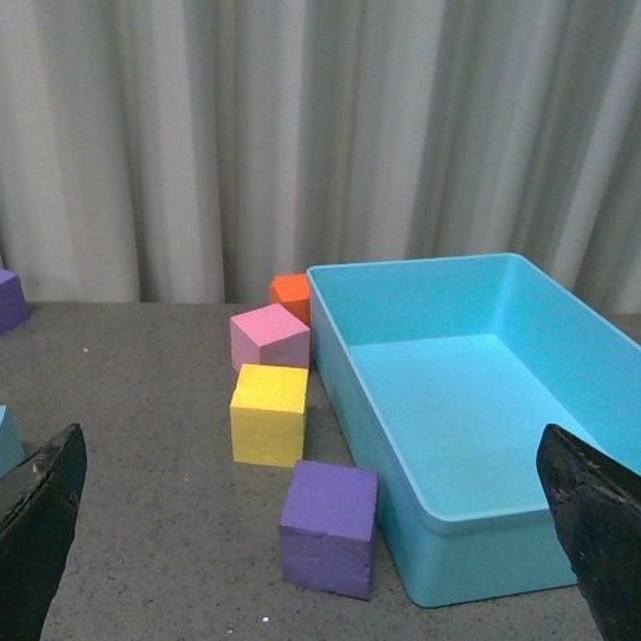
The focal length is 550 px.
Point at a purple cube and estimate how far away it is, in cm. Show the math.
Location: (327, 524)
Opposite edges: (321, 590), (335, 466)
Span in the image = sqrt((335 - 321)^2 + (590 - 466)^2) = 125 px
True span ≈ 8.1 cm
Distance = focal length * true span / span in the image = 550 * 8.1 / 125 = 35.6 cm
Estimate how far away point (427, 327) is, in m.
0.626
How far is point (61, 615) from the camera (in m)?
0.358
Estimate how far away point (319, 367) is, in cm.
57.4
